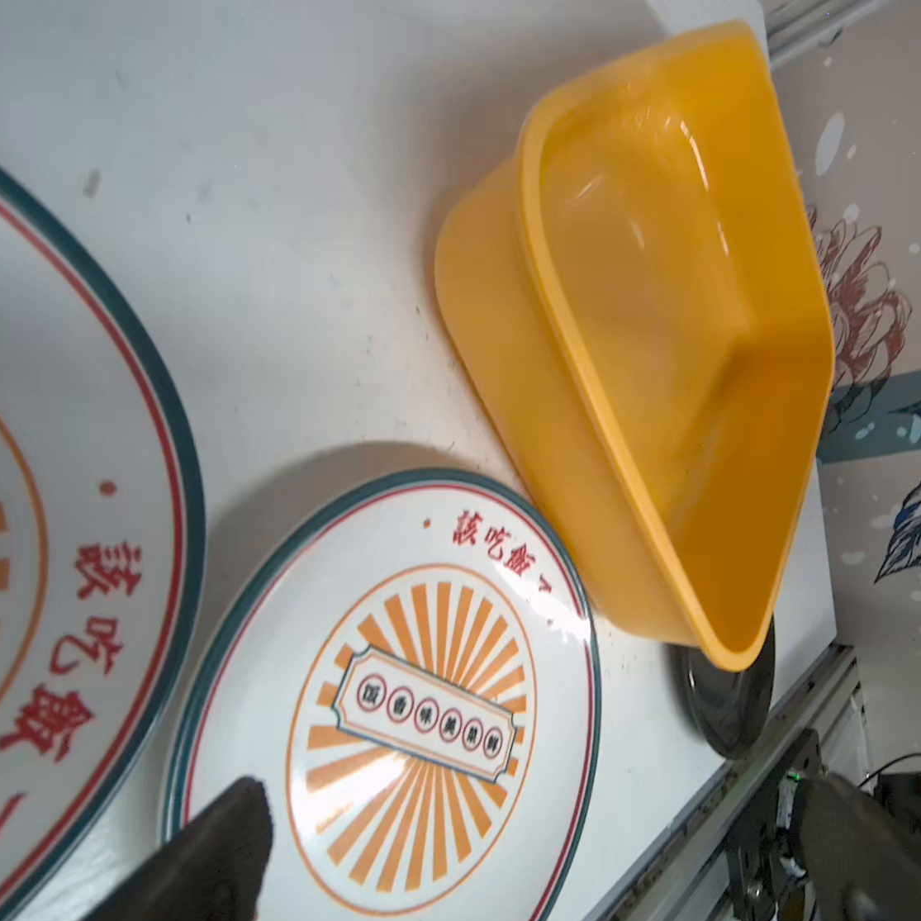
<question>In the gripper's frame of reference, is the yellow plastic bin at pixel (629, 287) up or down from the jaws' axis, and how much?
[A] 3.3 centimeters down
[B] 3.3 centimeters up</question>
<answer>[B]</answer>
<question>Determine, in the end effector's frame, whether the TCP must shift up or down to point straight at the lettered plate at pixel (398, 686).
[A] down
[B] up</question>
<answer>[A]</answer>
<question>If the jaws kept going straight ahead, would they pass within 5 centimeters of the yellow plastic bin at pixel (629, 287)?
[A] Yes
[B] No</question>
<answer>[B]</answer>
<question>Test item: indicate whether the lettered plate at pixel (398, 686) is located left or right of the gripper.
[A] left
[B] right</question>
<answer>[A]</answer>
